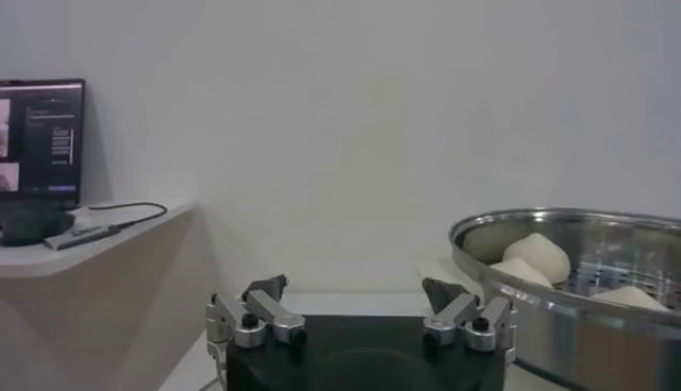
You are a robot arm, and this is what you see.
Input: Can you tell me whether point x=22, y=55 or point x=537, y=298 is closer to the camera?
Output: point x=537, y=298
Input: Can you tell me whether point x=147, y=346 or point x=481, y=51 is closer to the camera?
Output: point x=481, y=51
Input: Does point x=598, y=68 fall at a range of less than 14 inches from the camera? (yes/no)
Output: No
